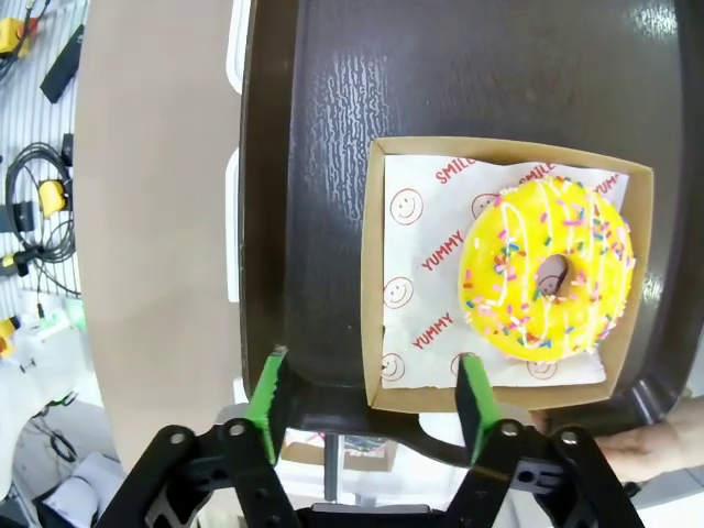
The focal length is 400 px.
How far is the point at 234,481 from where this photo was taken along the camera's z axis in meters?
0.079

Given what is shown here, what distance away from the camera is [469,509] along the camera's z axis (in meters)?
0.070

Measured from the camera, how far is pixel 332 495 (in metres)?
0.279

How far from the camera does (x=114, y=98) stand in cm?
40.6

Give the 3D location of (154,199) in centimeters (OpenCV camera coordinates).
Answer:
(-23.9, -8.7, 43.5)

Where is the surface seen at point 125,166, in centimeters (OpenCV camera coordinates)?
(-28.1, -13.1, 42.7)

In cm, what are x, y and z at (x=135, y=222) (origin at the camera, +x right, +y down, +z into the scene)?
(-27.1, -6.2, 44.4)

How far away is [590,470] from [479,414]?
0.038 m

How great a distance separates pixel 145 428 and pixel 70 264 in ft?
1.162

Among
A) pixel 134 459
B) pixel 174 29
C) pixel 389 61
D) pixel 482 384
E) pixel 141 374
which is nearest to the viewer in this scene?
pixel 482 384

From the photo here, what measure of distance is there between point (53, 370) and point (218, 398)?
0.366 meters

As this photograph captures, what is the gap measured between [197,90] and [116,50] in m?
0.149

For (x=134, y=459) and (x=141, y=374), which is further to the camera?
(x=134, y=459)

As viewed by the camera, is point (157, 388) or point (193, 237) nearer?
point (193, 237)

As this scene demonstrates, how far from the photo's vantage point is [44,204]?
1.833 ft

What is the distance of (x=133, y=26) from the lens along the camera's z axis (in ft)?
1.246

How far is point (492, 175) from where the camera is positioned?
172 millimetres

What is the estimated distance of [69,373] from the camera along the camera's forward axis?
0.604m

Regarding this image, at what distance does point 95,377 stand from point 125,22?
659 millimetres

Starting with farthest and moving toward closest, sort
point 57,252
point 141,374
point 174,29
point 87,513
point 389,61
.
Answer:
point 87,513, point 57,252, point 141,374, point 174,29, point 389,61

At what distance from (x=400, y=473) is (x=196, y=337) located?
321 mm

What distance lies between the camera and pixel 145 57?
1.280 feet

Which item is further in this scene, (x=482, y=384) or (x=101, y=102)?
(x=101, y=102)
